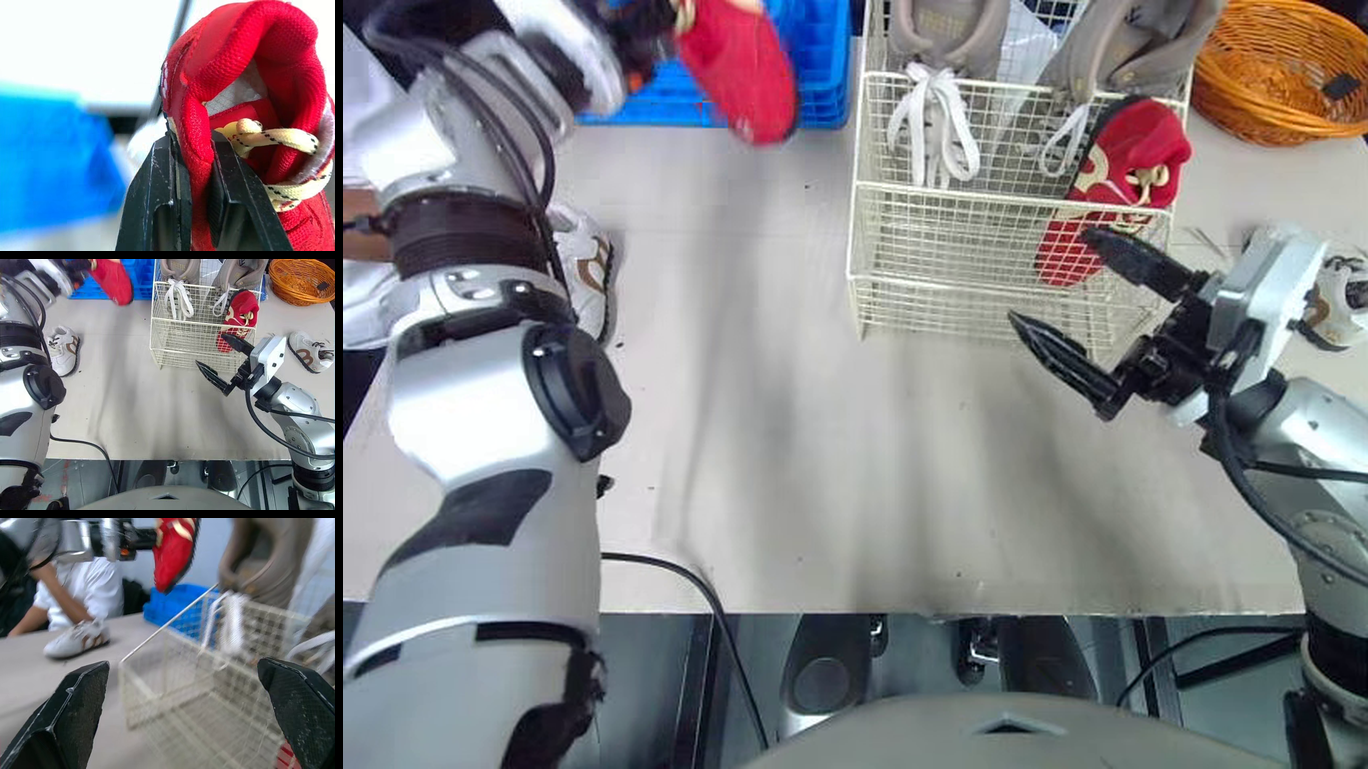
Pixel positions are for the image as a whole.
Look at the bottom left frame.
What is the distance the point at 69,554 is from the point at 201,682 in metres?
0.29

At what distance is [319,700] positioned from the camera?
6.2cm

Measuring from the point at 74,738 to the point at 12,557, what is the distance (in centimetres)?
24.6

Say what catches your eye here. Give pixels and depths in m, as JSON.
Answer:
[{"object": "white shirt", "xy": [97, 583], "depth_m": 0.814}]

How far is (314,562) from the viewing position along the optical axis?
216 millimetres

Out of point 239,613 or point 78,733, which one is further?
point 239,613

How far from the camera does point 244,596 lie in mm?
231

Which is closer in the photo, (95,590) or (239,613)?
(239,613)

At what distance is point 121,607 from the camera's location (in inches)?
34.30

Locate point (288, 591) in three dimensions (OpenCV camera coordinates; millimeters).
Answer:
(130, -57, 214)

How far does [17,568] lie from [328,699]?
29.5cm

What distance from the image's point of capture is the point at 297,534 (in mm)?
197

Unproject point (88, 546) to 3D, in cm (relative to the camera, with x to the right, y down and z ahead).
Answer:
(-11.1, -13.8, 28.5)

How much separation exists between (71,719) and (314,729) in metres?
0.08

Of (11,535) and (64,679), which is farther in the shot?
(11,535)

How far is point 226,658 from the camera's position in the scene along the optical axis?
19.9 centimetres

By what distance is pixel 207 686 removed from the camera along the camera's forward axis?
14.40 inches

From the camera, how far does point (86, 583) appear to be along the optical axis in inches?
32.16
